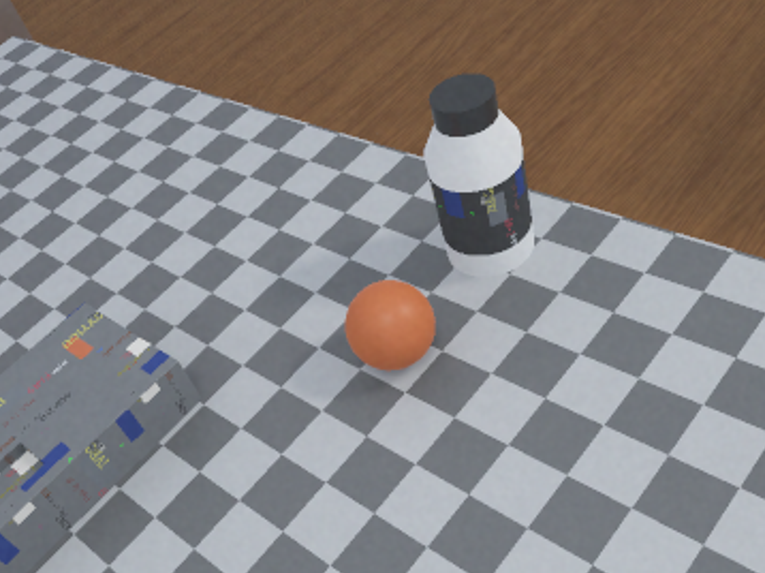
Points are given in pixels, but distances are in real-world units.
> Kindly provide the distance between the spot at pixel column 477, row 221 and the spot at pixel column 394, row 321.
Roughly 0.070 metres
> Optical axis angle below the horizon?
Roughly 43°
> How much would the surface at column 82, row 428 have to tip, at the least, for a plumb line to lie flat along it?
Roughly 90°
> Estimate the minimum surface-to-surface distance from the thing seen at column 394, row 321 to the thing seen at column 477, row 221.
Roughly 0.039 metres
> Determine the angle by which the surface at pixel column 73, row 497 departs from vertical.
Roughly 0°
